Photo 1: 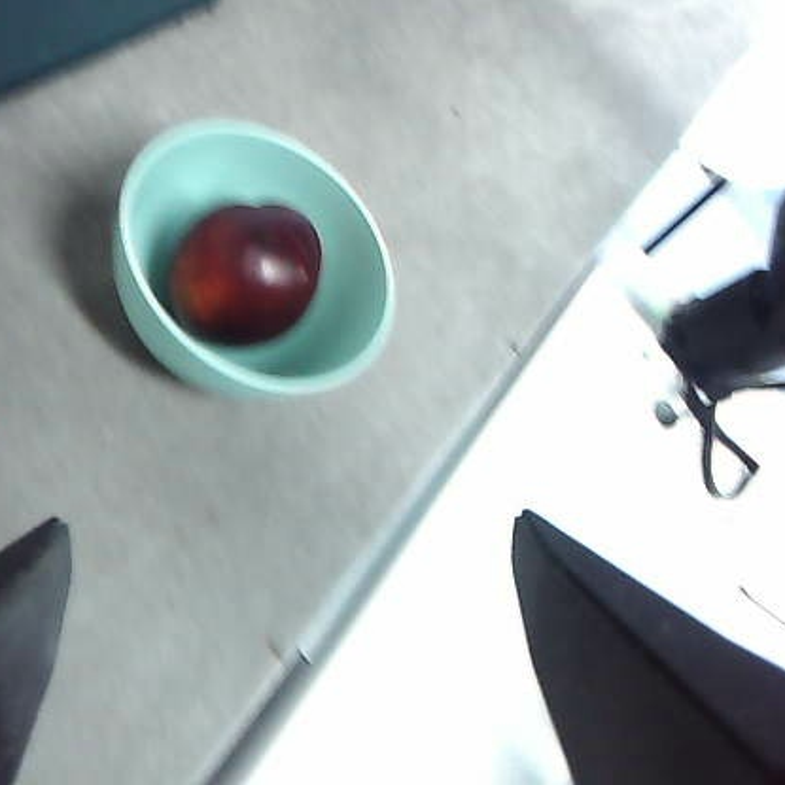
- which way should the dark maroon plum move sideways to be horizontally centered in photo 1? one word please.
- Right.
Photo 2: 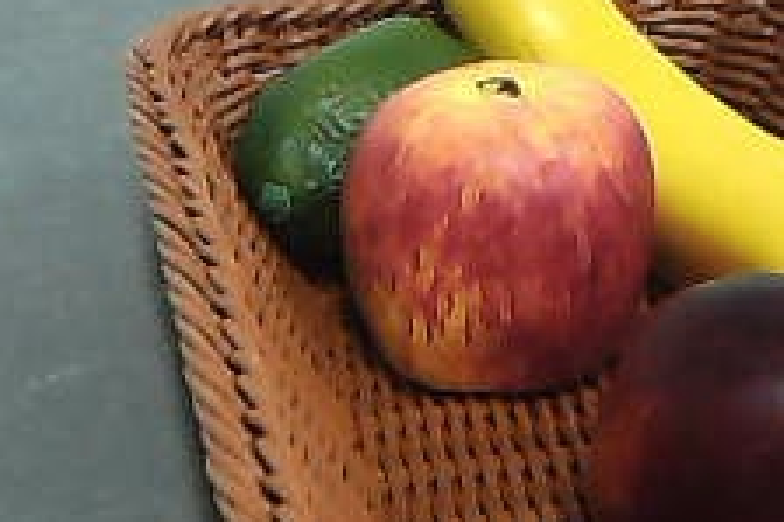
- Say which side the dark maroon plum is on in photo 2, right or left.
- Right.
